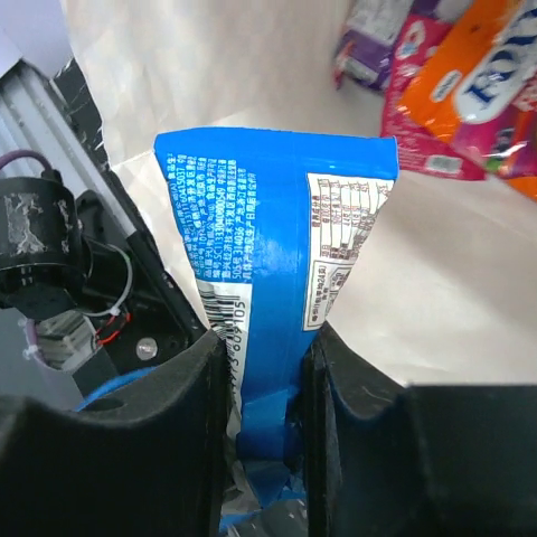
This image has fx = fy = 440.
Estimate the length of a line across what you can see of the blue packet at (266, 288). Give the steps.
True size ≈ 8.8 cm
Edges: (254, 457), (278, 131)
Apparent size = √((278 − 254)² + (457 − 131)²) = 327 px
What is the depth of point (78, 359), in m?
0.394
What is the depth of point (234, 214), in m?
0.101
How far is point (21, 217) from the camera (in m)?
0.273
